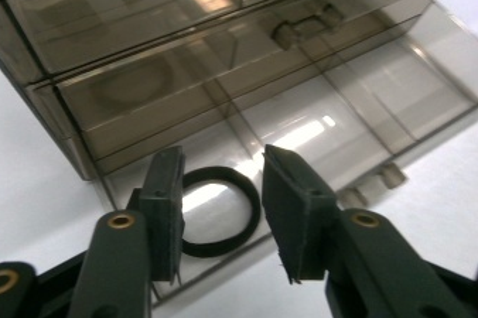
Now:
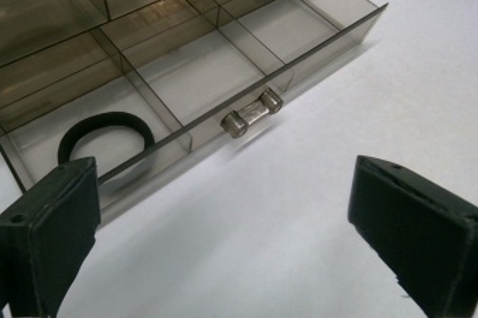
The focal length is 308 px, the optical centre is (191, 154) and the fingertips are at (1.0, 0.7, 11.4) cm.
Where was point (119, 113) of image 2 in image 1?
[223, 168]
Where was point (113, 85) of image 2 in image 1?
[213, 131]
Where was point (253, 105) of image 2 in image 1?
[373, 178]
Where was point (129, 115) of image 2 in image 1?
[234, 171]
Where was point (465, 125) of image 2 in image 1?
out of view
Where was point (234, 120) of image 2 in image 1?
[352, 196]
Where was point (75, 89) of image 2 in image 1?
[177, 134]
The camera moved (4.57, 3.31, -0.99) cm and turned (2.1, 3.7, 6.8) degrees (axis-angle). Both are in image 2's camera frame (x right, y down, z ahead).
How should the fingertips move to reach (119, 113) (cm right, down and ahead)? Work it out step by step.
Same point in image 1: (223, 168)
Lens distortion: small
Without the rotation = (223, 168) rotated by (-2.1, -3.7, -6.8) degrees = (205, 177)
Parallax in x = 205 - 119 = 86 px
Pixels from centre = 205 - 191 = 14 px
Depth = (focal length * move right - pixels from centre * move ahead) / parallax = (308 * 4.57 - 14 * (-0.99)) / 86 = (1407.56 - (-13.86)) / 86 = 1421.42 / 86 = 16.5 cm
Right of the camera = (x - centre x) * depth / focal length = (119 - 191) * 16.5 / 308 = -3.9 cm
Down from the camera = (y - centre y) * depth / focal length = (113 - 154) * 16.5 / 308 = -2.2 cm
Offset = (right, down, depth) - fingertips = (-3.9, -2.2, 16.5) - (1.0, 0.7, 11.4) = (-4.9, -2.9, 5.1) cm
Would closing now pinch that exact spot? no
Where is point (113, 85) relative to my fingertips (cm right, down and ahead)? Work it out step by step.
Same point in image 1: (213, 131)
Lens distortion: small
Without the rotation = (213, 131) rotated by (-2.1, -3.7, -6.8) degrees = (191, 141)
Parallax in x = 191 - 113 = 78 px
Pixels from centre = 191 - 191 = 0 px
Depth = (focal length * move right - pixels from centre * move ahead) / parallax = (308 * 4.57 - 0 * (-0.99)) / 78 = (1407.56 - 0) / 78 = 1407.56 / 78 = 18.0 cm
Right of the camera = (x - centre x) * depth / focal length = (113 - 191) * 18.0 / 308 = -4.6 cm
Down from the camera = (y - centre y) * depth / focal length = (85 - 154) * 18.0 / 308 = -4.0 cm
Offset = (right, down, depth) - fingertips = (-4.6, -4.0, 18.0) - (1.0, 0.7, 11.4) = (-5.6, -4.7, 6.6) cm
Would closing now pinch that exact spot? no
